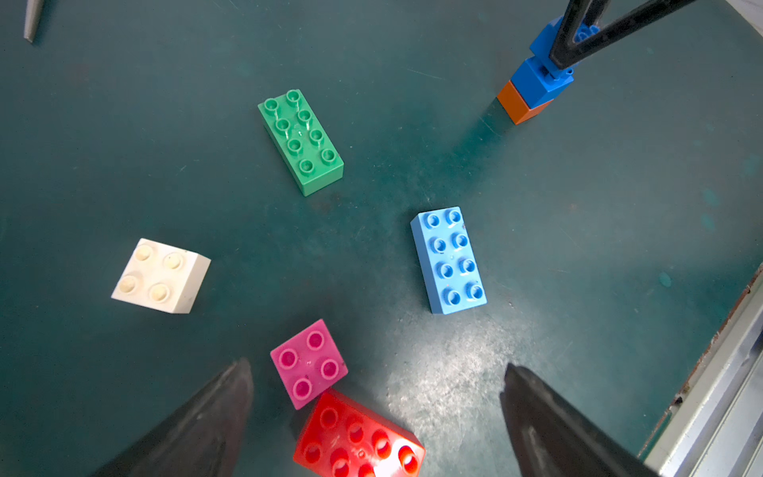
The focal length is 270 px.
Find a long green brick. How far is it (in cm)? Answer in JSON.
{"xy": [314, 161], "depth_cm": 17.5}
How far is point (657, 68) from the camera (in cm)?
28.8
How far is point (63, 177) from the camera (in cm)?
16.4
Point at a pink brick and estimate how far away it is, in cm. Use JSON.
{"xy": [308, 361], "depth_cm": 14.3}
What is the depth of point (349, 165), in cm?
19.8
